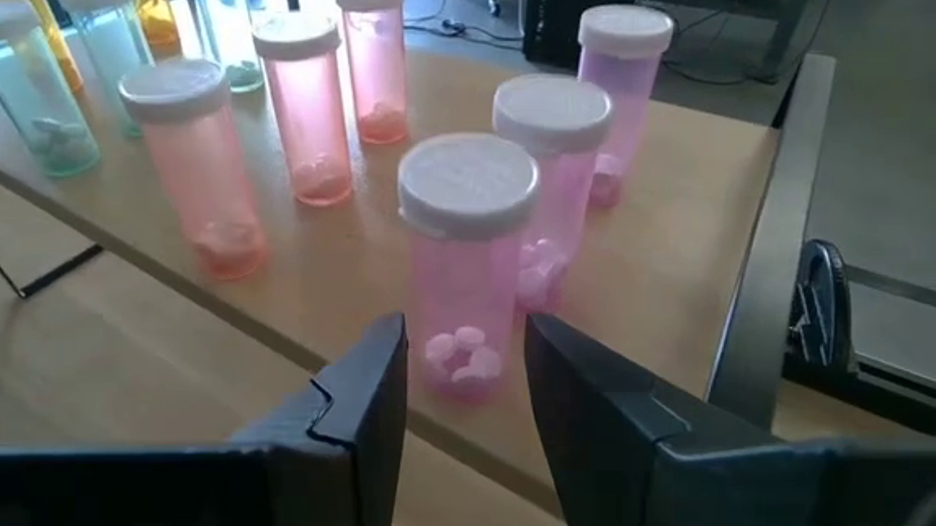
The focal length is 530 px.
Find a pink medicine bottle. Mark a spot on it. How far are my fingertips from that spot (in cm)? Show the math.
Where the fingertips would meet: at (475, 333), depth: about 10.9 cm
Pink medicine bottle: at (626, 30), depth: about 14.7 cm
Forward = object depth - fingertip depth = 14.7 - 10.9 = 3.8 cm
Right of the fingertips: about 4.6 cm
Down from the fingertips: about -7.8 cm
Total distance = sqrt(forward^2 + right^2 + down^2) = sqrt(3.8^2 + 4.6^2 + (-7.8)^2) = 9.8 cm
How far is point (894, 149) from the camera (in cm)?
209.9
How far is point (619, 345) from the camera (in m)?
0.15
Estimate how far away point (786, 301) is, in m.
0.11
